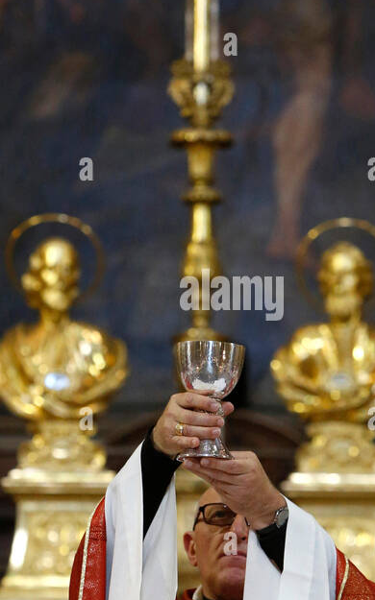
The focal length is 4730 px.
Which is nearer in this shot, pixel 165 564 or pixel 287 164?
pixel 165 564

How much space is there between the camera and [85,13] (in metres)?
19.1

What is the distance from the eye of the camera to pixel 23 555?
43.1 feet

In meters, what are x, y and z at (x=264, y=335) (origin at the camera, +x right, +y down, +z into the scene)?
(0.31, 0.14, 18.79)

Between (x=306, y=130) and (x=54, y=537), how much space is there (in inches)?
242

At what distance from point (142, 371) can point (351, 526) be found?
5.62 m

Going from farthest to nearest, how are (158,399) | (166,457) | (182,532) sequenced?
(158,399), (182,532), (166,457)

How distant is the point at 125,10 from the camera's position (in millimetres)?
19045

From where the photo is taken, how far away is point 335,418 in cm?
1339

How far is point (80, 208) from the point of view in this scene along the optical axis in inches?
745

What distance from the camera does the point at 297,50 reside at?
1905cm

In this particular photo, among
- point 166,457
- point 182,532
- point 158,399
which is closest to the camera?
point 166,457

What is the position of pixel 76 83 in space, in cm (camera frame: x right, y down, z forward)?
(-45, -87, 1903)

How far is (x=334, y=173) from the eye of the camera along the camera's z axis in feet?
62.5

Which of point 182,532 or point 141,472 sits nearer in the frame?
point 141,472

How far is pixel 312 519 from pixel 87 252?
33.6ft

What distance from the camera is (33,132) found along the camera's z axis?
1897 centimetres

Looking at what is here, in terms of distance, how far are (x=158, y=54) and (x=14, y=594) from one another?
6.32 metres

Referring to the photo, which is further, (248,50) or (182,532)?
(248,50)

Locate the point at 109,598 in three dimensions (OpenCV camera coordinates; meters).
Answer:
(-0.14, 0.55, 8.73)

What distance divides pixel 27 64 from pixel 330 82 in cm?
122

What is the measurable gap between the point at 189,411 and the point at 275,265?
11.2 m

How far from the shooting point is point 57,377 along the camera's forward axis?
1330 cm
